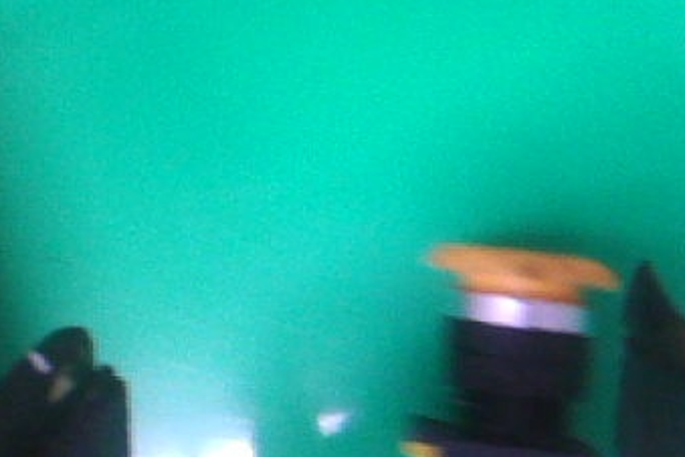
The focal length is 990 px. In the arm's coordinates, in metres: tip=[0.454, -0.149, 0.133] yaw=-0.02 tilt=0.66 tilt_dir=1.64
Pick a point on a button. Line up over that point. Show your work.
Button: at (516, 417)
Going straight down, the gripper lands at: (403, 411)
Error right in the image ≈ 0.023 m
Error up in the image ≈ -0.003 m
Image right, in the arm's axes = (cos(yaw), sin(yaw)) = (cos(-0.02), sin(-0.02)) = (1.000, -0.020)
Image up, in the arm's axes = (-sin(yaw), cos(yaw)) = (0.020, 1.000)
Move = error right × image right + error up × image up = 0.023 × (1.000, -0.020) + (-0.003) × (0.020, 1.000) = (0.023, -0.003) m
Target = tip + move = (0.454, -0.149) + (0.023, -0.003) = (0.477, -0.152) m
Length of the move = √(0.023² + (-0.003)²) = 0.023 m
Lined up before moving (within 0.02 m)? 0.023 ≥ 0.02, so no
